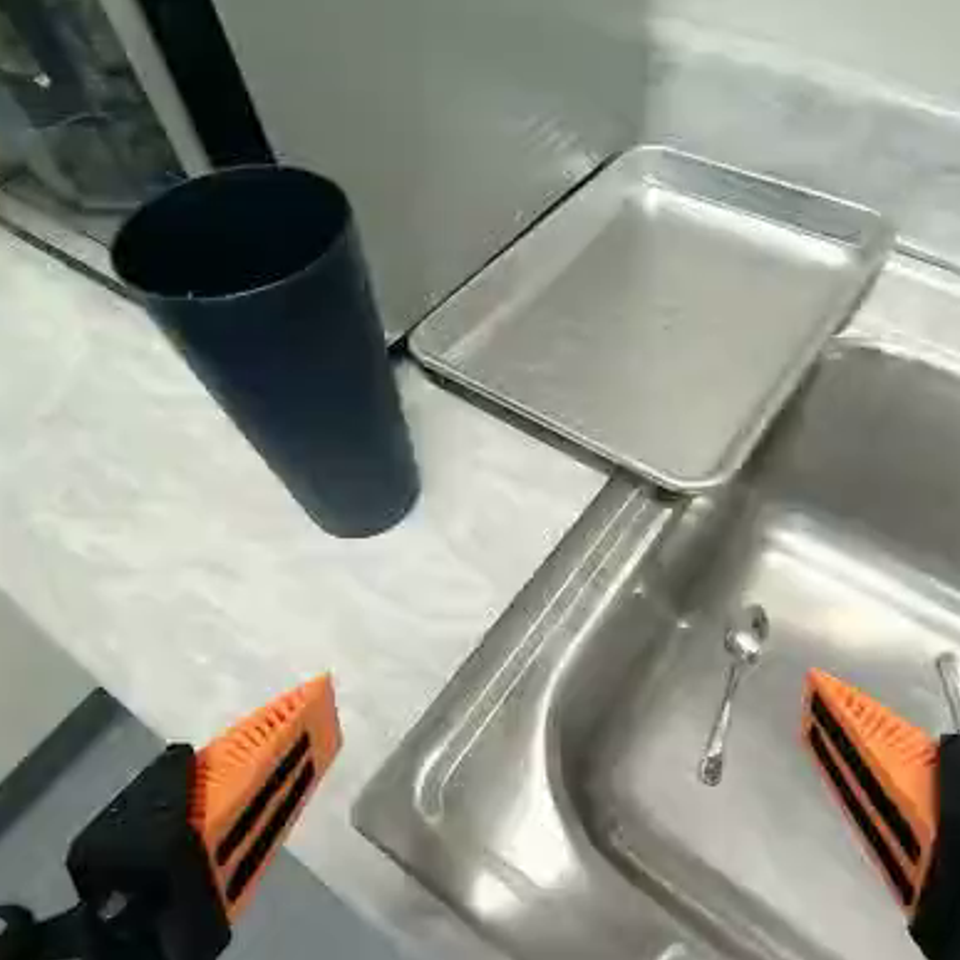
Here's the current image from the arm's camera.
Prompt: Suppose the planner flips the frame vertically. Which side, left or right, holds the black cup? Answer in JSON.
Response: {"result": "left"}

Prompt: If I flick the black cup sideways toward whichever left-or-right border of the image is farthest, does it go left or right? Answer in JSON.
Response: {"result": "right"}

